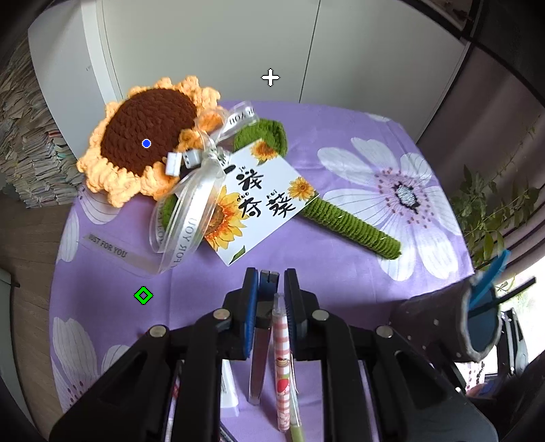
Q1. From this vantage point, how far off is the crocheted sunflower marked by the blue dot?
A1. 177 mm.

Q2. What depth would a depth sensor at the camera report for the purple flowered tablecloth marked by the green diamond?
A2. 159 mm.

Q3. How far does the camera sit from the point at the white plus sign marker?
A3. 454 mm.

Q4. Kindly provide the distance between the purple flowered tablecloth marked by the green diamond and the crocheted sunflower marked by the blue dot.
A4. 152 mm.

